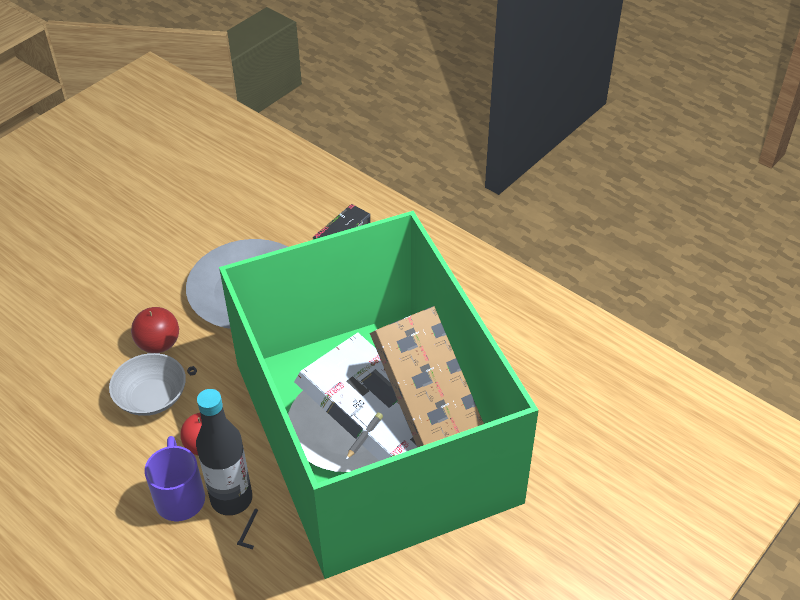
The distance between the lens and the bowl located at (147, 384) is 1.66 meters.
The Euclidean distance from the bowl located at (147, 384) to point (5, 405) measures 0.21 meters.
Given the mug located at (174, 473) and point (597, 108), the farther one from the lens is point (597, 108).
